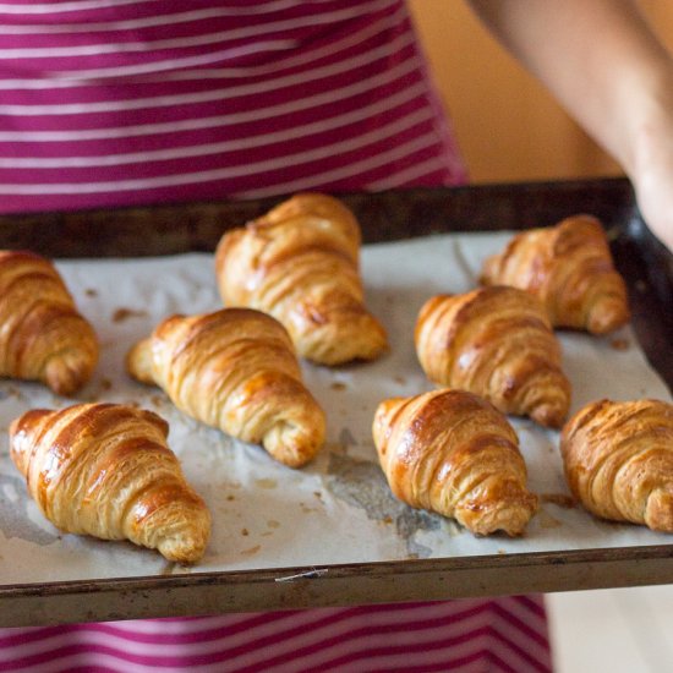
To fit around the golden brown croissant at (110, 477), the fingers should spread 0.069 m.
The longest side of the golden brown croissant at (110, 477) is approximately 0.110 m.
